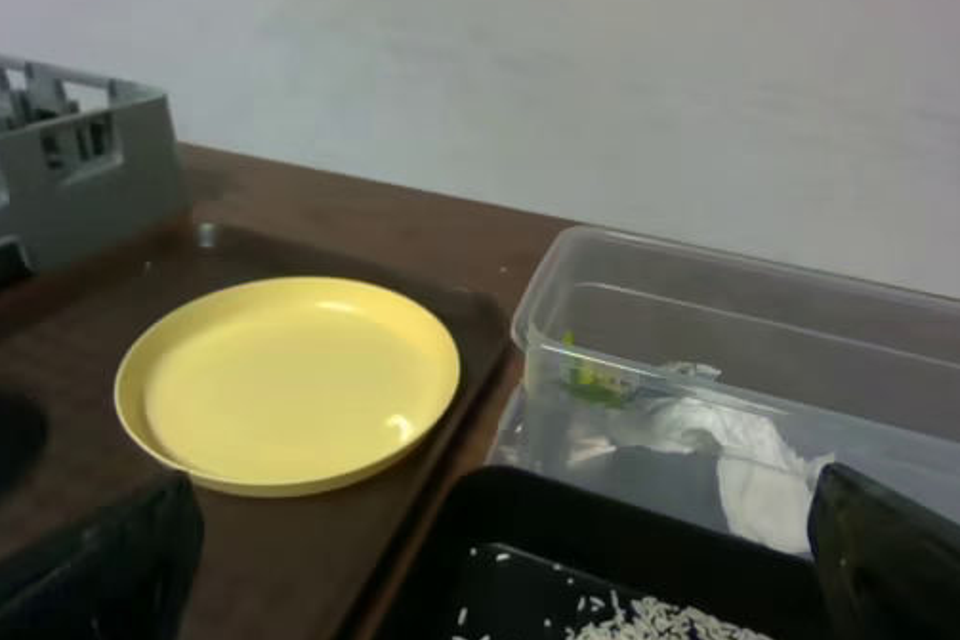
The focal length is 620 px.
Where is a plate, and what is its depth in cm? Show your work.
Position in the image: (289, 383)
Edge pixels: (115, 386), (455, 386)
Apparent size = 455 - 115 = 340 px
True size: about 18.2 cm
Depth = focal length * true size / apparent size = 620 * 18.2 / 340 = 33.2 cm
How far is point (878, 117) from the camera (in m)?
0.502
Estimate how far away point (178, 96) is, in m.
0.679
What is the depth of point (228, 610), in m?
0.247
